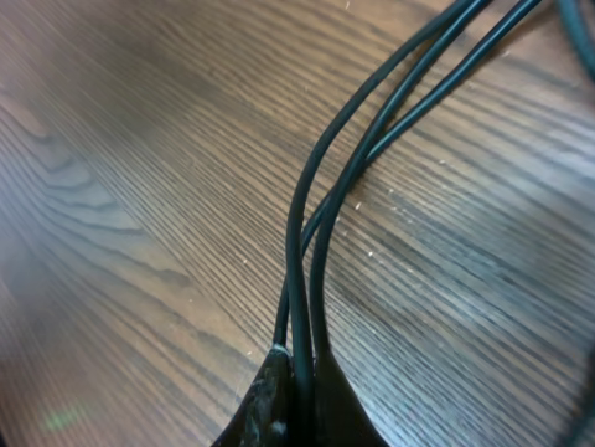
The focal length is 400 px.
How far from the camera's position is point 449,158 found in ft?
0.468

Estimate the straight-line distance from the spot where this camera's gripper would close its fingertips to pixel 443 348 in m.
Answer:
0.066

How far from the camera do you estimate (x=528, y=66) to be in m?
0.130

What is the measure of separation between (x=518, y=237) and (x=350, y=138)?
74 millimetres

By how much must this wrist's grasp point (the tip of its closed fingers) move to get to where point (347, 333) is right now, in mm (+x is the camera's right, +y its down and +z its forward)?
(17, 9, 64)

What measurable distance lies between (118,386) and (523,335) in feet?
0.702

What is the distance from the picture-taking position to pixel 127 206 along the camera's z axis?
243 mm

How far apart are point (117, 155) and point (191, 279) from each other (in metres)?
0.101

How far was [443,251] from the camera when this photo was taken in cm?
14.1

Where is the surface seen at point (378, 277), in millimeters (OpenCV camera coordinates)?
(31, 21, 154)

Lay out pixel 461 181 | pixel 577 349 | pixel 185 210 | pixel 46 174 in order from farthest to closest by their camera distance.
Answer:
pixel 46 174, pixel 185 210, pixel 461 181, pixel 577 349

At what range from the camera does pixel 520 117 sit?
13.1 centimetres

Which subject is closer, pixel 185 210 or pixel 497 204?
pixel 497 204

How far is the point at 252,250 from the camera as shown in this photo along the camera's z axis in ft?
0.619

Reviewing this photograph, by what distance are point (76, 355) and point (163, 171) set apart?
134mm

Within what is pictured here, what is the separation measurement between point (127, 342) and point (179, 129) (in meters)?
0.124

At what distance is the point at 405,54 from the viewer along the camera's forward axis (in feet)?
0.503

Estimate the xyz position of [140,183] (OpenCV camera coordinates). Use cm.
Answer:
(-9.1, -2.4, 23.8)

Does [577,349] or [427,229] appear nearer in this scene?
[577,349]

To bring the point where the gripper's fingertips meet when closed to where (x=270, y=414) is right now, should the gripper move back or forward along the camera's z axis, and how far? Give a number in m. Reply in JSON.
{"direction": "back", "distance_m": 0.031}

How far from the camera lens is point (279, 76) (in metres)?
0.188

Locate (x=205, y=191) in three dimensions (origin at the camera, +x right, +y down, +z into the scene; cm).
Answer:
(-4.7, -1.6, 20.8)

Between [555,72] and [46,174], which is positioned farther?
[46,174]

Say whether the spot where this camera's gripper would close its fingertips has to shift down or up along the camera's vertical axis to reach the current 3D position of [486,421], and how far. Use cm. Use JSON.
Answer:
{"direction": "down", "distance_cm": 3.1}

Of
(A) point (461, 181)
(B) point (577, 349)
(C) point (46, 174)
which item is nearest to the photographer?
(B) point (577, 349)

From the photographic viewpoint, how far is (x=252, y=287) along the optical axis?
0.613 ft
